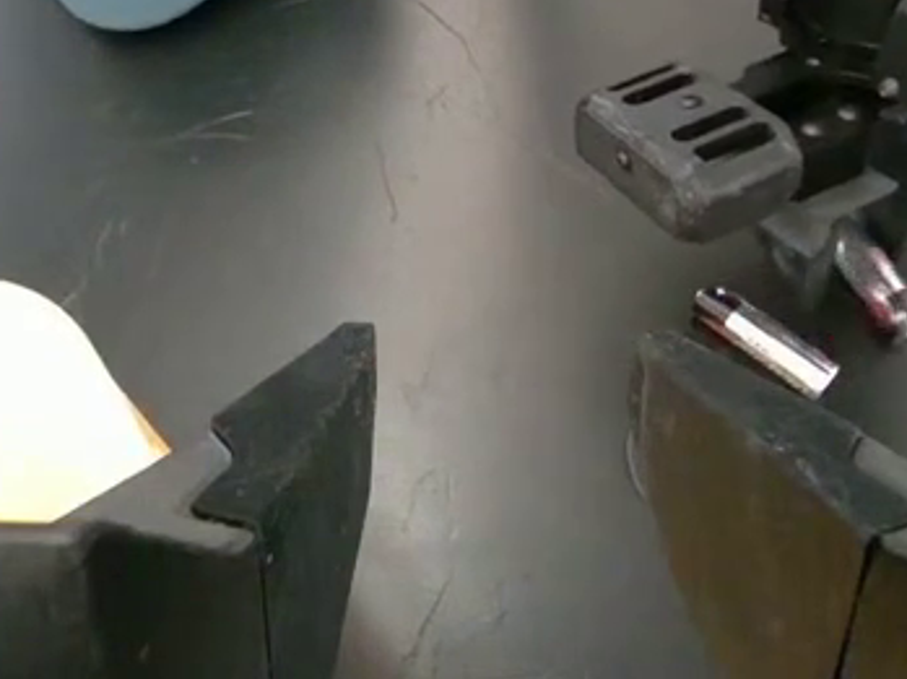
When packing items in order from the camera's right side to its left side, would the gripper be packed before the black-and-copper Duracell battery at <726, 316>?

no

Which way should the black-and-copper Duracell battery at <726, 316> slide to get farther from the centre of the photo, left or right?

right

